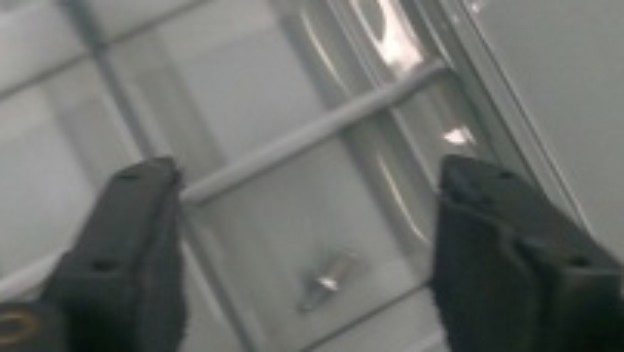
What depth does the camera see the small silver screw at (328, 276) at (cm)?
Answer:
17.7 centimetres
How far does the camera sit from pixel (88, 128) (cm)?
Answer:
16.9 centimetres
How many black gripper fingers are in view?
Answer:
Two.
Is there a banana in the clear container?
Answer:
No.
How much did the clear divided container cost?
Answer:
Can't tell from the photo.
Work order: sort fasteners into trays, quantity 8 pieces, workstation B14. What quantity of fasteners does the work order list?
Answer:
The work order lists 8 pieces.
